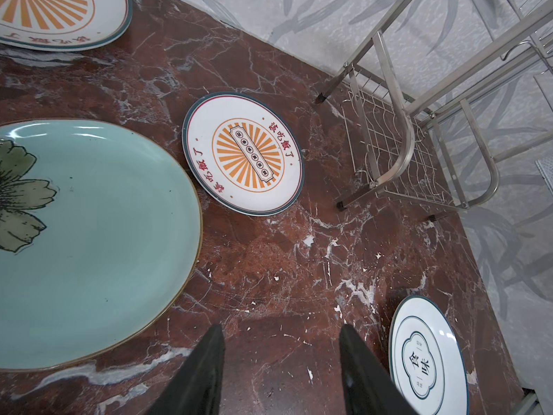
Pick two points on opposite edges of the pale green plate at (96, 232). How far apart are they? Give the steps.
Physical size ≈ 19.5 cm
Opposite edges: (76, 119), (76, 362)
Size in pixels = 362 - 119 = 243 px
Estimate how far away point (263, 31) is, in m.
0.477
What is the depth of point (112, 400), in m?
0.191
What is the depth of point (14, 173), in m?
0.197
